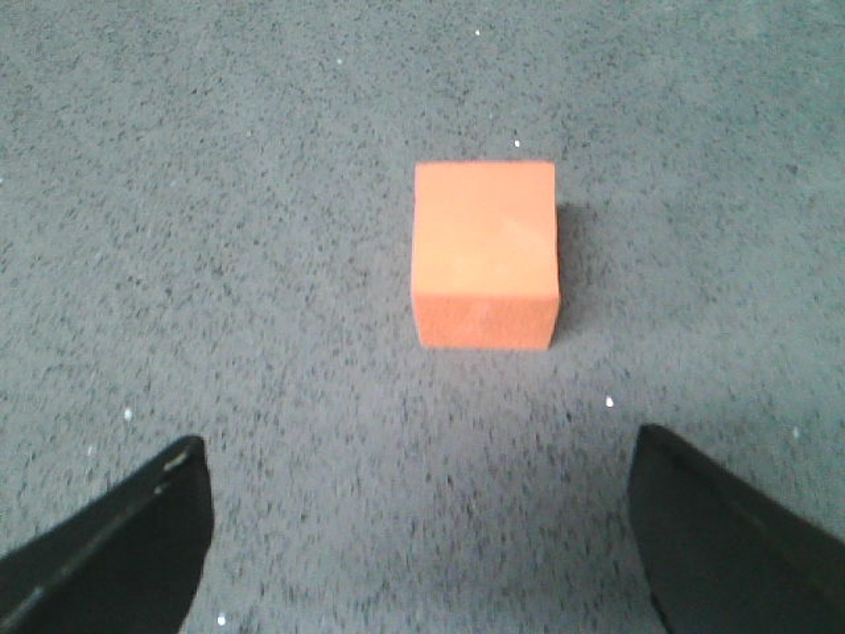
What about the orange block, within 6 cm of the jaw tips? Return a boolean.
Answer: False
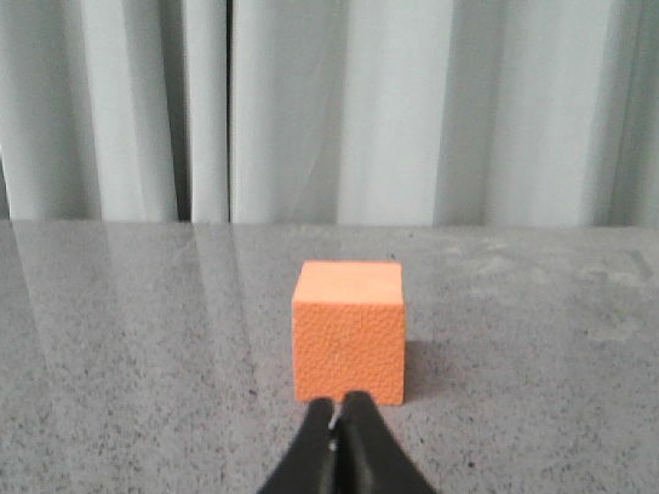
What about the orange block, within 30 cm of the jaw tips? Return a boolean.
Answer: True
